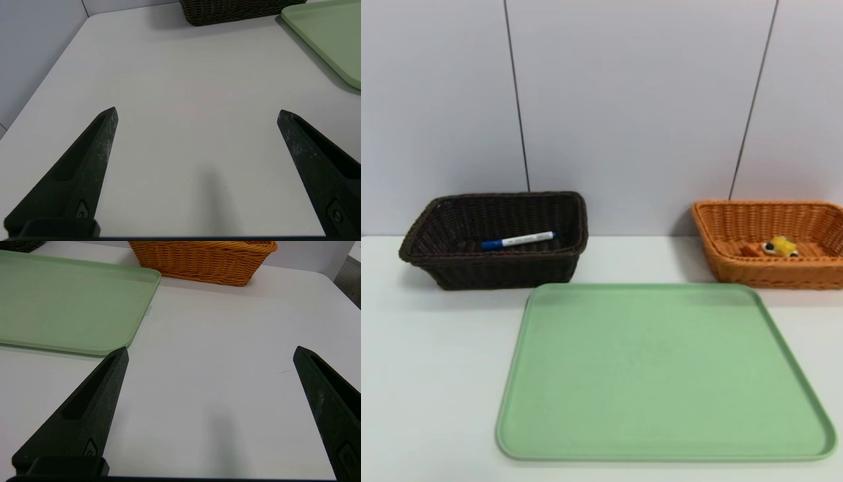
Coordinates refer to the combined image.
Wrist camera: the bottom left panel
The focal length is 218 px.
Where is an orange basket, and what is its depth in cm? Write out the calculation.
Pixel: (203, 261)
Endpoints: (140, 263), (261, 263)
Apparent span = 261 - 140 = 121 px
Real span ≈ 23.7 cm
Depth = focal length · real span / apparent span = 218 · 23.7 / 121 = 42.7 cm
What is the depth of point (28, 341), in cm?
26.0
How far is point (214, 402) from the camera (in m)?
0.227
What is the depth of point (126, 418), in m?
0.204
